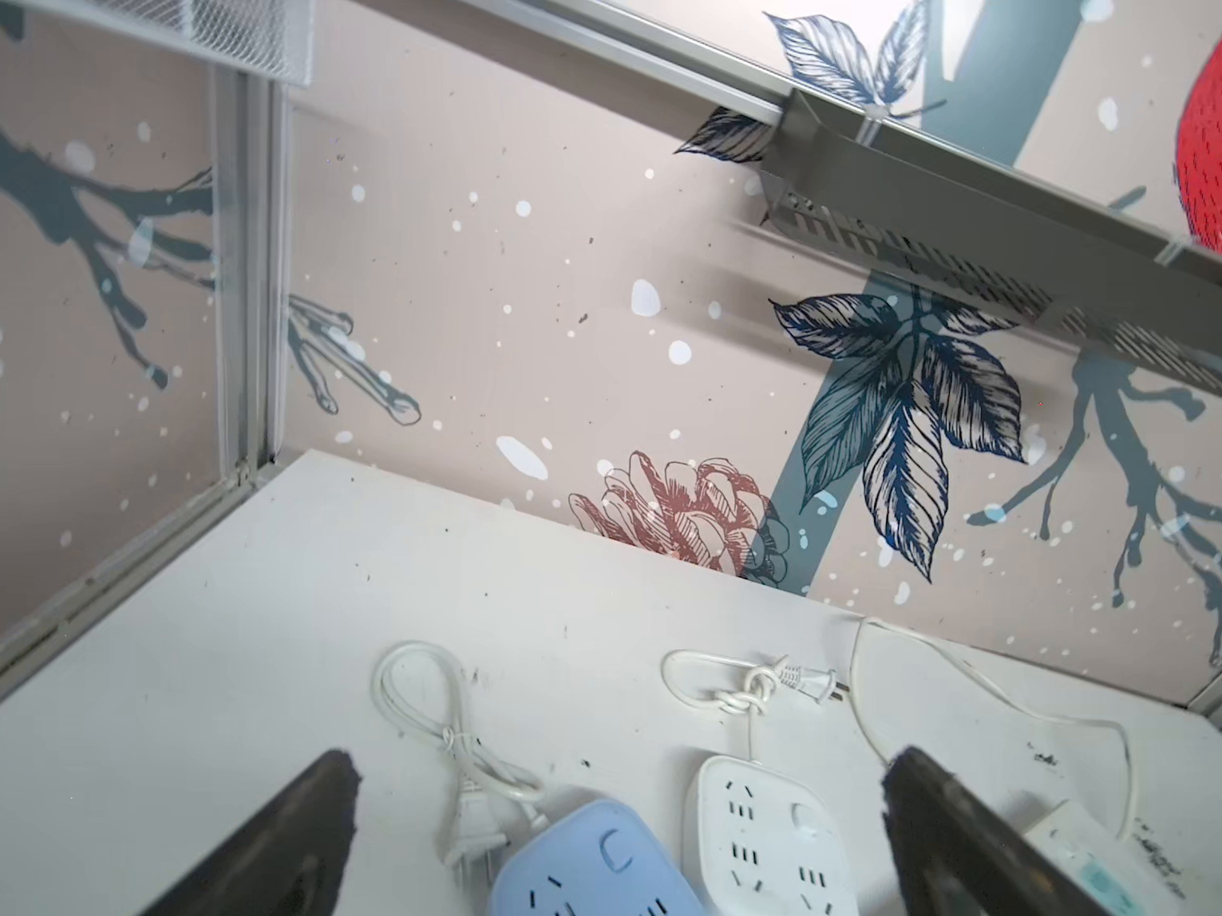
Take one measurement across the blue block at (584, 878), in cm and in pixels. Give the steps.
Real size ≈ 10.1 cm
Edge pixels: (495, 878), (684, 878)
Apparent size = 684 − 495 = 189 px
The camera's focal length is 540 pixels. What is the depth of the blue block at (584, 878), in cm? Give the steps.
Distance = focal length × real size ÷ apparent size = 540 × 10.1 ÷ 189 = 28.9 cm
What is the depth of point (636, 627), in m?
0.491
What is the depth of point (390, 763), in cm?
32.4
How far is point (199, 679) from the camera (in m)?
0.331
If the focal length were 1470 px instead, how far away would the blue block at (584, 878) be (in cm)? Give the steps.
Distance = focal length × real size ÷ apparent size = 1470 × 10.1 ÷ 189 = 78.6 cm
